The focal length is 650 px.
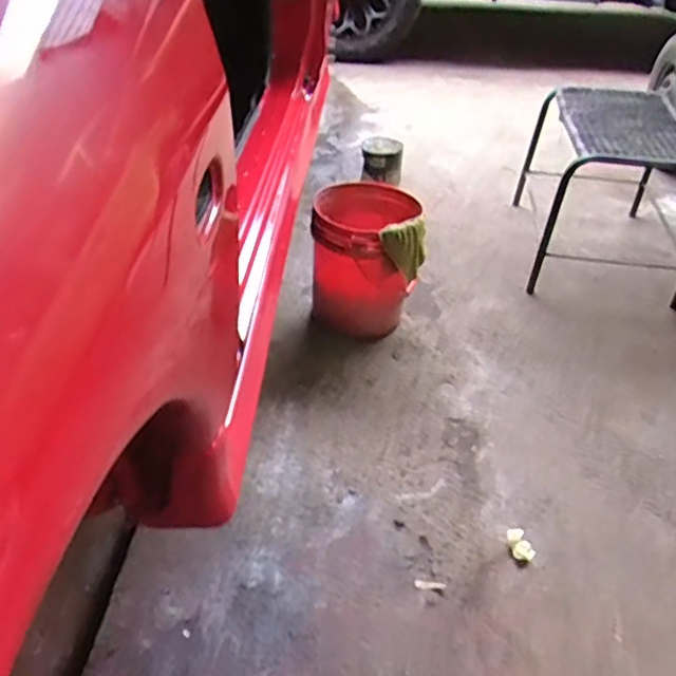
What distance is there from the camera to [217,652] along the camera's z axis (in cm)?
116.0

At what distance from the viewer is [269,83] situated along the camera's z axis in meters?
1.602

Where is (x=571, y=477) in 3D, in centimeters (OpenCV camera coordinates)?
(54.1, 32.4, 150.8)

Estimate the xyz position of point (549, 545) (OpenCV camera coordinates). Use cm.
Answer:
(44.0, 43.1, 135.4)

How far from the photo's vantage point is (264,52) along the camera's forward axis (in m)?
1.594

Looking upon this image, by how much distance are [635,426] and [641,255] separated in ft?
3.022

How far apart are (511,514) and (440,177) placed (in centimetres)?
175.2

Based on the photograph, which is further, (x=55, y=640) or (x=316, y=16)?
(x=316, y=16)

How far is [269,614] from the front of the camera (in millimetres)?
1221

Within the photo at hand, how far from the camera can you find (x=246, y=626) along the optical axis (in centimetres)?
120.0

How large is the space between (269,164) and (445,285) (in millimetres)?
946

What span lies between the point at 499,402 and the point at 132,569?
971 mm

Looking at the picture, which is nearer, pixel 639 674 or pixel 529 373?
pixel 639 674

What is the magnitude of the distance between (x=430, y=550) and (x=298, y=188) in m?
0.825

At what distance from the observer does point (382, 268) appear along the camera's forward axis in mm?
1727

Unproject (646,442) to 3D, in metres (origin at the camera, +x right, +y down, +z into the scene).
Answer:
(0.749, 0.252, 1.579)

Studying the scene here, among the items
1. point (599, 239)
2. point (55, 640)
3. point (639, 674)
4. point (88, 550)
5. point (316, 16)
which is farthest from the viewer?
point (599, 239)

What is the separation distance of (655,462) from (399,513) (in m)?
0.626

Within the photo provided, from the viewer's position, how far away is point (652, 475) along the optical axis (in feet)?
4.891

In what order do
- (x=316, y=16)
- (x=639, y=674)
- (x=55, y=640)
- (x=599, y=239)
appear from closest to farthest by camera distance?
(x=639, y=674), (x=55, y=640), (x=316, y=16), (x=599, y=239)

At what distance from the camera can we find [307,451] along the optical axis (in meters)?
1.554

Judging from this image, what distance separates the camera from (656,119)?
1980 millimetres
